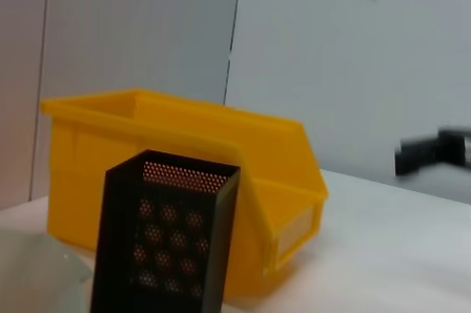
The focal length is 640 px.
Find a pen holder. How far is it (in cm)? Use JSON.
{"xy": [161, 259], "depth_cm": 39.1}
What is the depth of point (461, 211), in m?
0.81
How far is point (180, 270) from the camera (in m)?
0.39
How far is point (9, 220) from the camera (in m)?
0.58
